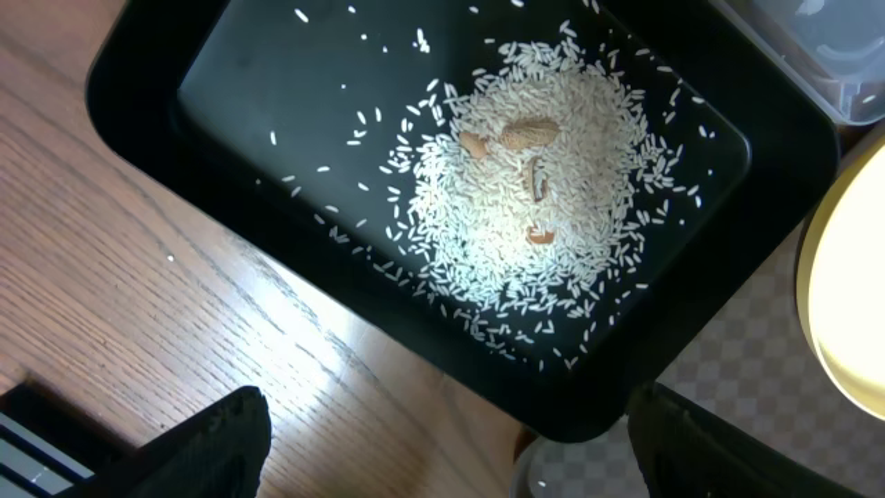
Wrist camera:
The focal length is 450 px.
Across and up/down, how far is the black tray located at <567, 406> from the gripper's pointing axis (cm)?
6.6 centimetres right, 11.0 centimetres down
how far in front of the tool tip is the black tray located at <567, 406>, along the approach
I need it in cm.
11.0 centimetres
